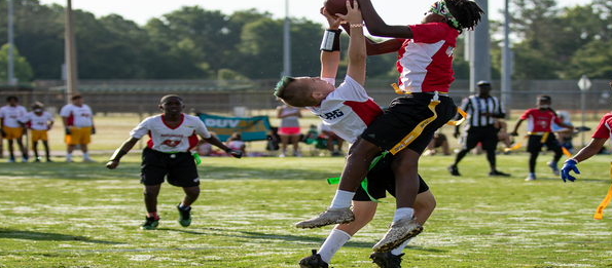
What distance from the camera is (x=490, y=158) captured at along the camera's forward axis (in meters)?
19.7

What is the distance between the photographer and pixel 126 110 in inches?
1848

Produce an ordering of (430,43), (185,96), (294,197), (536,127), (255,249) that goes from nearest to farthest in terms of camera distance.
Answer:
1. (430,43)
2. (255,249)
3. (294,197)
4. (536,127)
5. (185,96)

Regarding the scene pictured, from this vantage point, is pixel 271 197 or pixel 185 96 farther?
pixel 185 96

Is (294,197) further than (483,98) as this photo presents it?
No

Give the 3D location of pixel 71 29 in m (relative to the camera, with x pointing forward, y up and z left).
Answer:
(33.87, 3.57, 7.96)

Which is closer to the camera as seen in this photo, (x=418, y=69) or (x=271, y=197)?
(x=418, y=69)

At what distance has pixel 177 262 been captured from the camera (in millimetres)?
8467

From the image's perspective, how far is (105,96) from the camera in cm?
4448

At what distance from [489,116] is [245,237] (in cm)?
1033

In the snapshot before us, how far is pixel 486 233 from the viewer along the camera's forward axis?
407 inches

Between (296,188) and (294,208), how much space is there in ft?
11.9

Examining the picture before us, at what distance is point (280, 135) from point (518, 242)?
20563 millimetres

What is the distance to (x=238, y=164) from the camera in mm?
24724

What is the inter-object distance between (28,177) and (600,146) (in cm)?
1461

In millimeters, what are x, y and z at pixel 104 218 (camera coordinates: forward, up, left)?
(12390, -1054, 2510)

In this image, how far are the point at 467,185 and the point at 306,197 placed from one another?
3727mm

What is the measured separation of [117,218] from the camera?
12387 mm

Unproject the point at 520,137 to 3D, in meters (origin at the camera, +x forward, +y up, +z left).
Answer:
(34.72, -0.11, -7.73)

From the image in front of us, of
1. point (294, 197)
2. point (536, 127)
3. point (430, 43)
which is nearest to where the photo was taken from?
point (430, 43)

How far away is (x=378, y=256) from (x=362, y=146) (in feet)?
2.36

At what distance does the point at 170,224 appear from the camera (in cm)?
1166

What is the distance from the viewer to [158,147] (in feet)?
36.7
